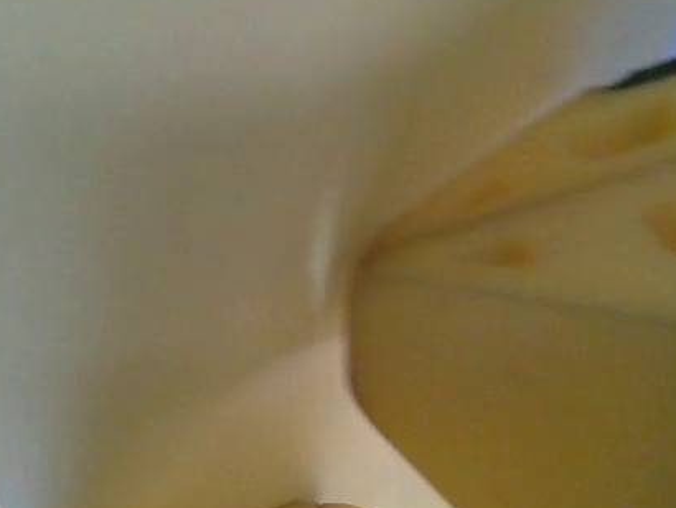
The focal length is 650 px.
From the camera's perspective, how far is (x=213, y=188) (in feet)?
0.240

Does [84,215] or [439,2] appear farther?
[439,2]

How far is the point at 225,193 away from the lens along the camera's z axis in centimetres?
7.4

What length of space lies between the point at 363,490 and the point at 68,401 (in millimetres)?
51

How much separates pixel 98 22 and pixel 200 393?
0.042 m

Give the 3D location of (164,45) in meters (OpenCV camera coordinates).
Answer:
(-0.018, -0.021, 0.067)

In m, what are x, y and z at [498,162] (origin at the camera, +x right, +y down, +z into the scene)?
(0.016, -0.009, 0.066)

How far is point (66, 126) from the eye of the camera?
0.062 metres

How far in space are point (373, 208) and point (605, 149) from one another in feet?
0.113

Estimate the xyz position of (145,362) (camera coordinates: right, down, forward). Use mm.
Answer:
(-21, 12, 71)

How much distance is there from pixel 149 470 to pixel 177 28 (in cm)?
4.9

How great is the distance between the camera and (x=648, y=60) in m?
0.135

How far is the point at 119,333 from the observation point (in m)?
0.068

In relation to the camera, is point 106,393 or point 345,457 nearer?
point 106,393

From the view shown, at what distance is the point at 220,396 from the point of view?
0.078 m

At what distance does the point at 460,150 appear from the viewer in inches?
3.96

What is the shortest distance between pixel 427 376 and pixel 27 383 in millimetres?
40

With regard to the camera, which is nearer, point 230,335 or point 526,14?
point 230,335

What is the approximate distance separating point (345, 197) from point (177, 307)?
27mm

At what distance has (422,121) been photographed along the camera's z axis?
0.308 feet

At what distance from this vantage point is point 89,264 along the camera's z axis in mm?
65
